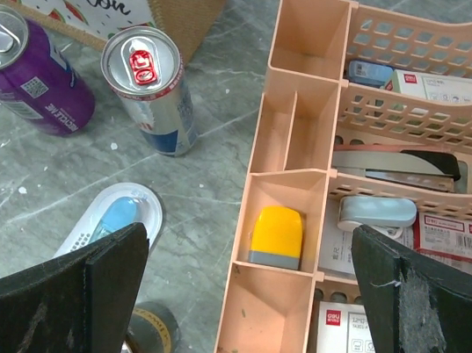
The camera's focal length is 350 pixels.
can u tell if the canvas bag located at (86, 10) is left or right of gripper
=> Pretty sure it's left.
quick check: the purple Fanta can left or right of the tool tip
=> Left, as far as I can tell.
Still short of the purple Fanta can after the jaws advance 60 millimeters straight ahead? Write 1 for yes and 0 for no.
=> 1
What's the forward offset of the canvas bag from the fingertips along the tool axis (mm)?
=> Around 251 millimeters forward.
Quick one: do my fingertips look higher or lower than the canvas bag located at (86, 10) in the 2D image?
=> In the 2D image, the fingertips appear lower than the canvas bag located at (86, 10).
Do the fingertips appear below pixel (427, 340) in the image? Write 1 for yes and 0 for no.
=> 0.
